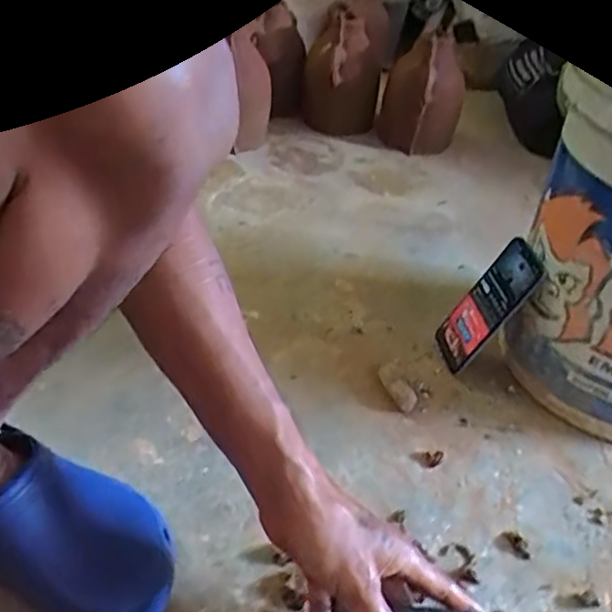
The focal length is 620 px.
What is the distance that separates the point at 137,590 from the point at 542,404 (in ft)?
1.505

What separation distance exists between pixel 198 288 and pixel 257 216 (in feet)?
1.597

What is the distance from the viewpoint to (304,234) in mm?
941

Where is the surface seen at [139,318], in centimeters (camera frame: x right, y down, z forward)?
(-12.2, 0.9, 45.7)

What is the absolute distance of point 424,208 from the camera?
3.385ft

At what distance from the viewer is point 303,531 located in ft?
1.314

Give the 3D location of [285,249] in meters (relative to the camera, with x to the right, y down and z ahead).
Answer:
(-0.030, -0.081, 0.900)

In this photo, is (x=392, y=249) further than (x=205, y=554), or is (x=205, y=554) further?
(x=392, y=249)

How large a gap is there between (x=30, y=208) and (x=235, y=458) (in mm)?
244

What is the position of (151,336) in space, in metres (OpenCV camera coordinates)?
(-0.113, 0.022, 0.455)

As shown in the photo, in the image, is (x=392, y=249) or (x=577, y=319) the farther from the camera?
(x=392, y=249)

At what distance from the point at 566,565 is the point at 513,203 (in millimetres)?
650

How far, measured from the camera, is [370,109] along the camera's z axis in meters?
1.232

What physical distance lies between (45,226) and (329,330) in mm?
540

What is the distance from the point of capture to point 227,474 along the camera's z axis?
0.587m

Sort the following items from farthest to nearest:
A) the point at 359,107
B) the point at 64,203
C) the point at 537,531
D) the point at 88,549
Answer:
1. the point at 359,107
2. the point at 537,531
3. the point at 88,549
4. the point at 64,203

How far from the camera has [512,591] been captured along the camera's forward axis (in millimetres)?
529

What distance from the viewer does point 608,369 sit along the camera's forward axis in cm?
61.7

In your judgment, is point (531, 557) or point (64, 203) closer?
point (64, 203)

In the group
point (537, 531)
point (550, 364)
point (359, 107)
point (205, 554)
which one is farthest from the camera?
point (359, 107)

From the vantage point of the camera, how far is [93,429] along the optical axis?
614mm

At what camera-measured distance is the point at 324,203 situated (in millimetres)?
1006

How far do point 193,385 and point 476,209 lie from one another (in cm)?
79.0
